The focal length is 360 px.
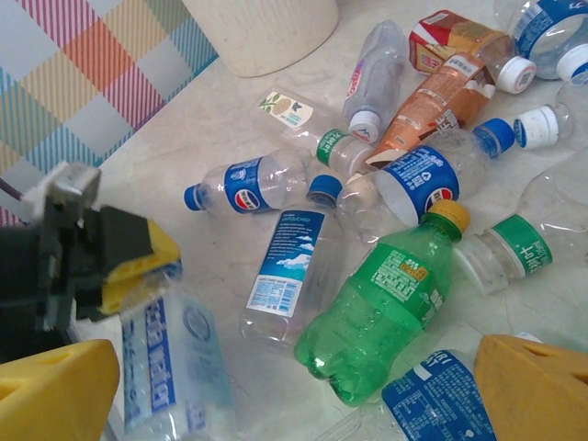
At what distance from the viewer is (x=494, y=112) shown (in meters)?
0.36

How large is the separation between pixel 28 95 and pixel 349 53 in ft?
1.73

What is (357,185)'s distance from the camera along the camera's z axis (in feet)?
1.01

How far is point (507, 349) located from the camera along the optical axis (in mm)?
80

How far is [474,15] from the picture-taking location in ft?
1.54

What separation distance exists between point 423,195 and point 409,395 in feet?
0.49

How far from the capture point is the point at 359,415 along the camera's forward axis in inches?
9.00

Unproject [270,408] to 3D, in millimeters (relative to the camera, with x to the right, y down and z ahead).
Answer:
(-15, 143, 275)

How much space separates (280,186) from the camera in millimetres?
347

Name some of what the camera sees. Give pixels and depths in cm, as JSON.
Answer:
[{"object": "green bottle", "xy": [381, 308], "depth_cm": 22.9}]

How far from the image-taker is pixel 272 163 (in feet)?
1.17

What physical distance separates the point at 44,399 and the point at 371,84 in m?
0.39

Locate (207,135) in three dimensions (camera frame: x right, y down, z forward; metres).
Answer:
(-0.128, -0.134, 0.559)

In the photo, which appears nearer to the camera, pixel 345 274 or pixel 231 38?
pixel 345 274

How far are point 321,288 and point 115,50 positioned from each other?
62.2cm

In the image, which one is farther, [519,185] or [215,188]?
[215,188]

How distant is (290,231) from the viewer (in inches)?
11.71

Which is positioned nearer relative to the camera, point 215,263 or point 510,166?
point 510,166
